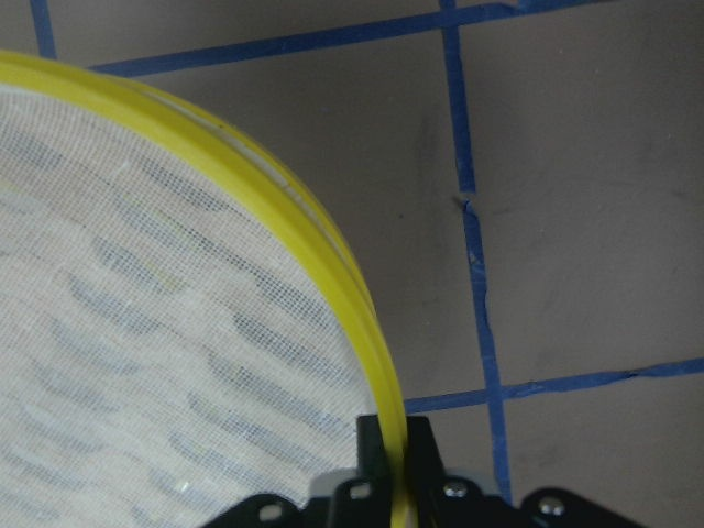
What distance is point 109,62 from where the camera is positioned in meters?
0.308

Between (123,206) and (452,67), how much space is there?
0.742ft

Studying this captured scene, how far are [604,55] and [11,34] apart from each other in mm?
357

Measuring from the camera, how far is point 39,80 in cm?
11.6

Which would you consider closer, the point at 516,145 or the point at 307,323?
the point at 307,323

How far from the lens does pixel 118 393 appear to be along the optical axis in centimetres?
16.5

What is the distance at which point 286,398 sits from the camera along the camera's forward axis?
0.167 meters

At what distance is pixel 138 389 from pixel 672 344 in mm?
321

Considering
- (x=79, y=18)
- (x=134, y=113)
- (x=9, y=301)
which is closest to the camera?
(x=134, y=113)

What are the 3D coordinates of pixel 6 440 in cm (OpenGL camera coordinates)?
(-11.6, -5.9, -16.9)

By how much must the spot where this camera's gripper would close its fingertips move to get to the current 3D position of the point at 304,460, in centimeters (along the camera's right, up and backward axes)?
(-2.9, -0.8, -1.1)

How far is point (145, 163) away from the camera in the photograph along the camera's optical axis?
146 mm

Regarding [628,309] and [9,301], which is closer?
[9,301]

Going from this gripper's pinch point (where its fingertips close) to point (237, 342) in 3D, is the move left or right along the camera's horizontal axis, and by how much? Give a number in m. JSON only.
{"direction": "left", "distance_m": 0.049}

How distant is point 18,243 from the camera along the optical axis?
0.502 feet

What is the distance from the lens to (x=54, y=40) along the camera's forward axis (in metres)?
0.306

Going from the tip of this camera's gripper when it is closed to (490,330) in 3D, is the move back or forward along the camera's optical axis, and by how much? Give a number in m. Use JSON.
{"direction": "forward", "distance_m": 0.172}

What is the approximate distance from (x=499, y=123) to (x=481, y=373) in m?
0.159

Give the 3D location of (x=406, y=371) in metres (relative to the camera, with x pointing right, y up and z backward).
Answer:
(0.034, -0.071, -0.337)

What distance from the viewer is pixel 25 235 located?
0.153 metres

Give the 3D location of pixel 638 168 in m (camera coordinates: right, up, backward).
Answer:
(0.175, 0.059, -0.314)

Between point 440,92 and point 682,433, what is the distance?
0.903 ft

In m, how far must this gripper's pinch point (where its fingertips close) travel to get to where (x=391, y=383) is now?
0.037

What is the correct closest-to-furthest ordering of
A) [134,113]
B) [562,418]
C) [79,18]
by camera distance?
[134,113] < [79,18] < [562,418]

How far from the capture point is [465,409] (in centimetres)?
34.0

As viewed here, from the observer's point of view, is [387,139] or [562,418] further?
[562,418]

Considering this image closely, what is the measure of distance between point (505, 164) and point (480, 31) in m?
0.080
